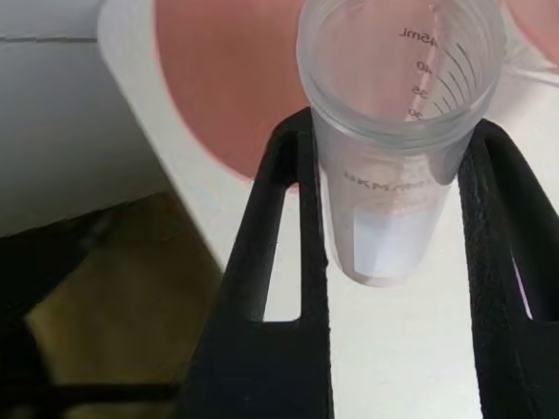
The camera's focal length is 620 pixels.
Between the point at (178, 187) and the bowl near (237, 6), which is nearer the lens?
bowl near (237, 6)

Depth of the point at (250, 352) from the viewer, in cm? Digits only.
7.9

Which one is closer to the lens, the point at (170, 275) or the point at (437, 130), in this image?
point at (437, 130)

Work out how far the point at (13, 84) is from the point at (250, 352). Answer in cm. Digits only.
43.7

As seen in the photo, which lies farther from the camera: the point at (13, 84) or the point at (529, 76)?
point at (13, 84)

